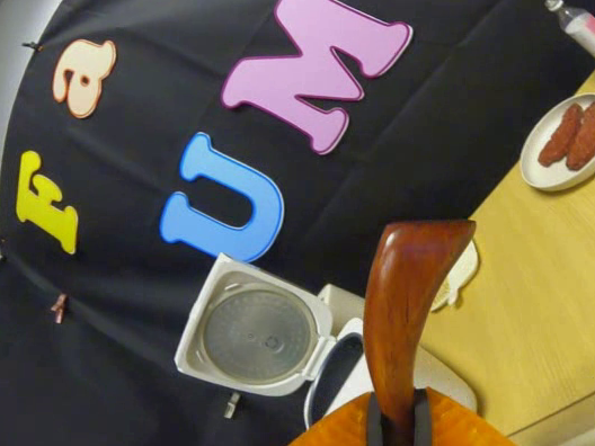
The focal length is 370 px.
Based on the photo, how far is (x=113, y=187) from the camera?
89.6 centimetres

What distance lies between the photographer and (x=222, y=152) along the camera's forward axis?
32.02 inches

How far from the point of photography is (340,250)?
867mm

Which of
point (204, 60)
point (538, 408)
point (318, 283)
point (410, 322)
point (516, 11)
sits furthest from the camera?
point (318, 283)

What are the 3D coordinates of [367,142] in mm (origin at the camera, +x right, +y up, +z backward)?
(144, 195, -745)

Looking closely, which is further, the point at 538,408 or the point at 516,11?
the point at 516,11

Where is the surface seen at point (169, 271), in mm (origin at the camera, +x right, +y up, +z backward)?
(-368, -149, -973)

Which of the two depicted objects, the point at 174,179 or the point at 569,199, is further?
the point at 174,179

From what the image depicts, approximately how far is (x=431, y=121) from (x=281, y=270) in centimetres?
54.1

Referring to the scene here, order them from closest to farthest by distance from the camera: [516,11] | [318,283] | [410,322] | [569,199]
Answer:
[410,322] → [569,199] → [516,11] → [318,283]

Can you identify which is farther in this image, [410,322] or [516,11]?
[516,11]

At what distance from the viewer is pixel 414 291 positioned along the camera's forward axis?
101 mm

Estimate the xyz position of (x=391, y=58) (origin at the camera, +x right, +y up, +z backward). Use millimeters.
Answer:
(170, 385, -653)

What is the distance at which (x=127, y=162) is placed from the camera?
86.1 cm

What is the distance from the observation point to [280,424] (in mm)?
969

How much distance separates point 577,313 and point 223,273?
48.3 centimetres

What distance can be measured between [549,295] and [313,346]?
0.383 m

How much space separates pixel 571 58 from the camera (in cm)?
54.5

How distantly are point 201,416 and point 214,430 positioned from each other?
72 mm

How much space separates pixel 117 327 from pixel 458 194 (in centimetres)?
104.3

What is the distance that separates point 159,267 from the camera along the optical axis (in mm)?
970

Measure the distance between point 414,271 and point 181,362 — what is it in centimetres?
55.8

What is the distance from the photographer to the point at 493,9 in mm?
549
